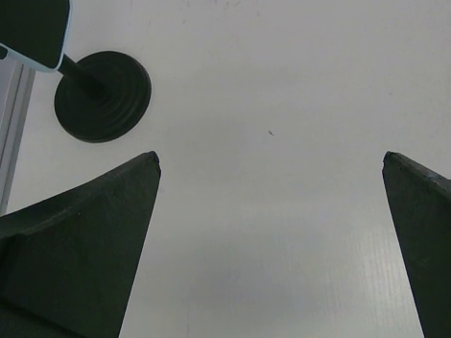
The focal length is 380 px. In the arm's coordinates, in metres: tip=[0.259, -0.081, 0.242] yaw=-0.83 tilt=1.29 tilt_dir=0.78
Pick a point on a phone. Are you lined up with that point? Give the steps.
Phone: at (13, 15)
Where the gripper would land if lowered vertically: (304, 229)
Gap right in the image ~ -0.195 m
Gap up in the image ~ 0.129 m
Image right, in the arm's axes = (cos(yaw), sin(yaw)) = (cos(-0.83), sin(-0.83)) = (0.675, -0.738)
Image up, in the arm's axes = (-sin(yaw), cos(yaw)) = (0.738, 0.675)
Move = gap right * image right + gap up * image up = -0.195 * (0.675, -0.738) + 0.129 * (0.738, 0.675) = (-0.036, 0.231) m
Goal = tip + move = (0.259, -0.081) + (-0.036, 0.231) = (0.223, 0.150) m
Length of the move = sqrt((-0.036)**2 + 0.231**2) = 0.234 m
Lined up (within 0.02 m)? 0.234 >= 0.02, so no
